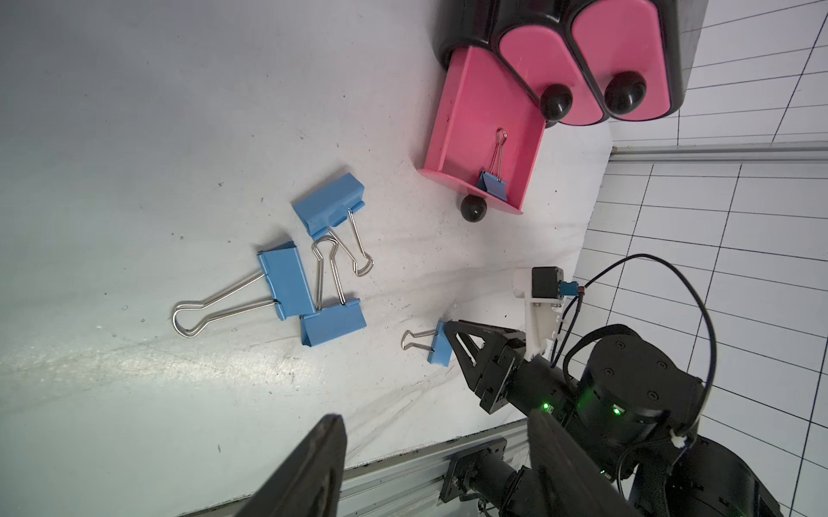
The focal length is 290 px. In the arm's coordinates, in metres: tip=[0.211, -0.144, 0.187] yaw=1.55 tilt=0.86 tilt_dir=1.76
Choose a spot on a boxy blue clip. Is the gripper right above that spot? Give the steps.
Boxy blue clip: pixel (283, 272)
Where the gripper would land: (243, 286)
Gap right in the image: about 0.023 m
Gap up in the image: about 0.005 m
Image right, in the arm's axes = (cos(yaw), sin(yaw)) = (cos(1.55), sin(1.55)) = (0.021, 1.000)
Image up, in the arm's axes = (-sin(yaw), cos(yaw)) = (-1.000, 0.021)
Move = gap right * image right + gap up * image up = 0.023 * (0.021, 1.000) + 0.005 * (-1.000, 0.021) = (-0.005, 0.023) m
New position = tip + move = (0.211, -0.144) + (-0.005, 0.023) = (0.206, -0.121) m
Distance to move = sqrt((-0.005)^2 + 0.023^2) = 0.024 m
Lined up (within 0.02 m)? 0.024 >= 0.02, so no
